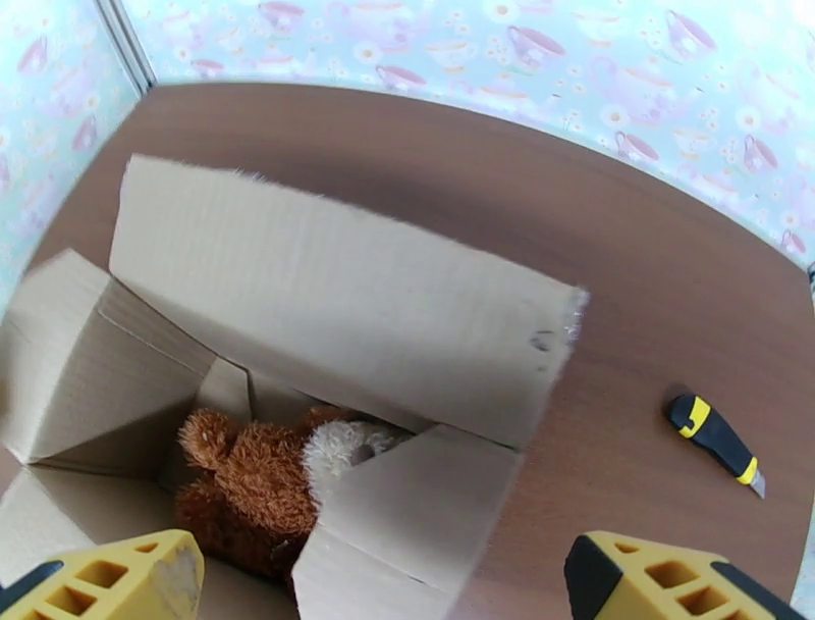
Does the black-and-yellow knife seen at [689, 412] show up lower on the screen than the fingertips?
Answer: No
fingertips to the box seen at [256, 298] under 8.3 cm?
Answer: No
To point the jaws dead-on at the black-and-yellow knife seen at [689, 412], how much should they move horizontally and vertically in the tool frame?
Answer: Right by 26.3 cm, down by 11.2 cm
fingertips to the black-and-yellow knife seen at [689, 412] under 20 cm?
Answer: No
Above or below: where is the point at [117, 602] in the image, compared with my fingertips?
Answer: Below
